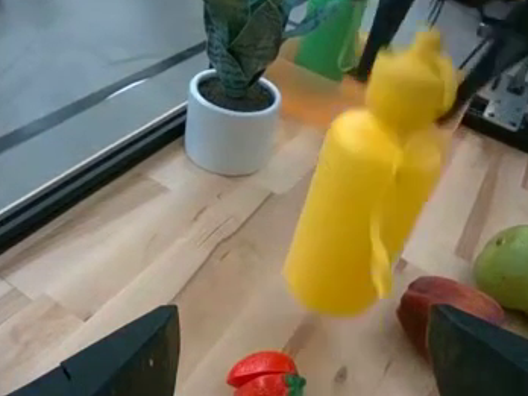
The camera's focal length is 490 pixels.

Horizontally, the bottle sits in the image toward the right.
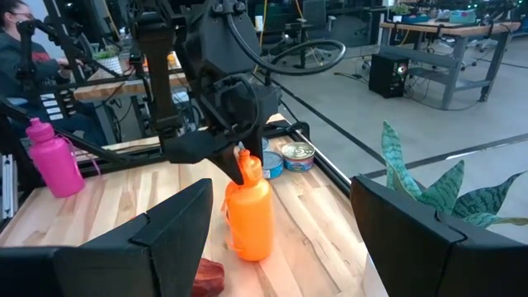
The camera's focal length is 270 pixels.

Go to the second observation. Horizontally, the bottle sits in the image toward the left.
